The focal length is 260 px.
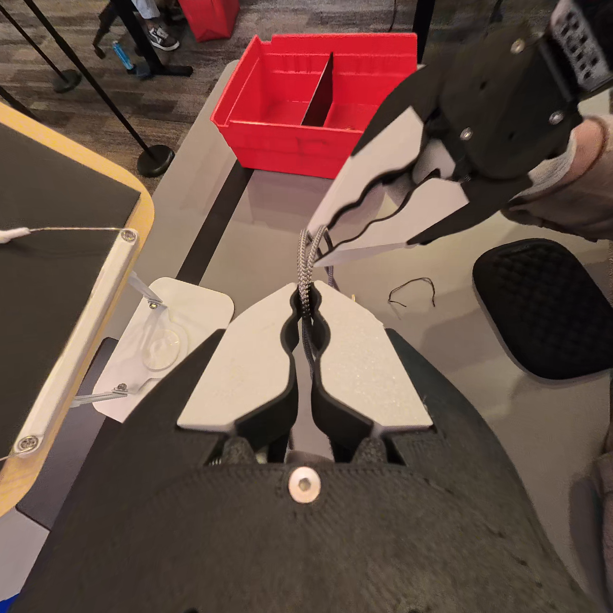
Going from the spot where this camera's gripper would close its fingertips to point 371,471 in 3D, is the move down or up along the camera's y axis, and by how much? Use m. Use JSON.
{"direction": "down", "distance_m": 0.044}

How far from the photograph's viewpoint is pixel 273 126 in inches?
15.06

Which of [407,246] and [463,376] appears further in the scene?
[463,376]

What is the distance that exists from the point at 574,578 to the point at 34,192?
638 millimetres

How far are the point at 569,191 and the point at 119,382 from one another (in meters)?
0.57

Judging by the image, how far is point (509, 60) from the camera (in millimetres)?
131

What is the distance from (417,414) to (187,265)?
0.46 metres

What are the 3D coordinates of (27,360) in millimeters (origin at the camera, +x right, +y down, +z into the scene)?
(-234, 46, 216)

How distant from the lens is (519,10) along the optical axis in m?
1.60

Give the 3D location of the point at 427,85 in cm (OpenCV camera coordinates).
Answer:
(6.8, -12.4, 14.4)

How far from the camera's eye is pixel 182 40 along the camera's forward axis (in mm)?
2044

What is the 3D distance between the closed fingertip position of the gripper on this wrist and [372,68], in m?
0.52

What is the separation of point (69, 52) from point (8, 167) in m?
1.50

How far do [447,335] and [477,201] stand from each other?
0.24 meters

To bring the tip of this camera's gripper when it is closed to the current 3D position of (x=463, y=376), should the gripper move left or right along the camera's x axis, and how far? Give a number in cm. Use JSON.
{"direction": "right", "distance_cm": 20.2}

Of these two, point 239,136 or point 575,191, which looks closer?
point 575,191

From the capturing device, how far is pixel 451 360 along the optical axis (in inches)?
13.38

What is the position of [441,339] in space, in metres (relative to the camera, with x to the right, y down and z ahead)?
(0.184, 0.045, 0.350)

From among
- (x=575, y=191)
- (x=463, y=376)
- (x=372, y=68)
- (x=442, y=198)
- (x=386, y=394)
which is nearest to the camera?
(x=386, y=394)

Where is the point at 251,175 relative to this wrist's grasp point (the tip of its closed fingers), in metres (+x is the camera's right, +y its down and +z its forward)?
(-0.106, -0.240, 0.352)

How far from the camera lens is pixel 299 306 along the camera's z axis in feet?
0.39

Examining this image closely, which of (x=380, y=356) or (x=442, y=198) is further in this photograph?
(x=442, y=198)

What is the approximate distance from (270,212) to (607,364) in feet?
1.65

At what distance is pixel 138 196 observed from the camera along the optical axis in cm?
27.8

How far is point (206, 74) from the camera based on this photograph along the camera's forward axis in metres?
1.85

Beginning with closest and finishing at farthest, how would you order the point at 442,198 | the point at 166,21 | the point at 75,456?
the point at 442,198 → the point at 75,456 → the point at 166,21

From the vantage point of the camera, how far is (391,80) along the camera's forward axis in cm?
45.5
